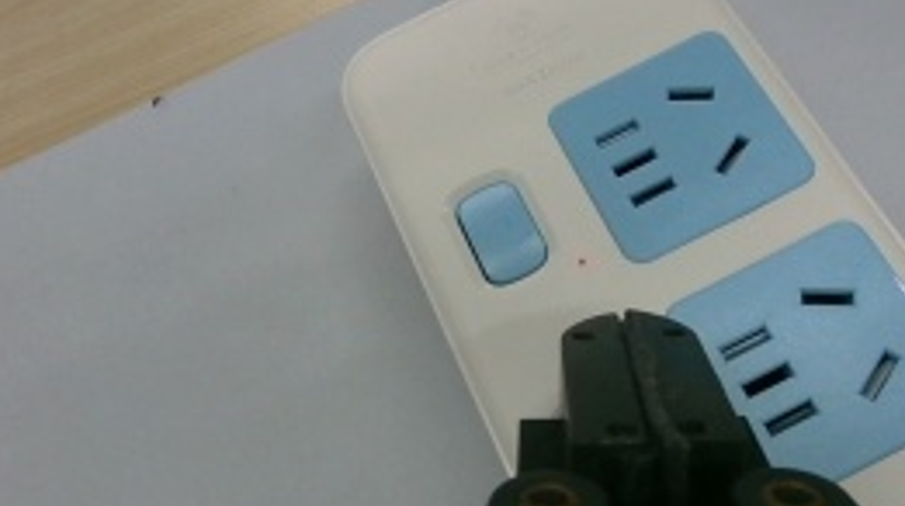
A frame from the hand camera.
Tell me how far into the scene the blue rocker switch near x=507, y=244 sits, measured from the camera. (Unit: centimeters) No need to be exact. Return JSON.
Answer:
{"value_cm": 12}
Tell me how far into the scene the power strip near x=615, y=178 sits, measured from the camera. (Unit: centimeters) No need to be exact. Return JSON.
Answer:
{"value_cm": 12}
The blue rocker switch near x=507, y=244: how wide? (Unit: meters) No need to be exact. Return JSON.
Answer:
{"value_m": 0.01}
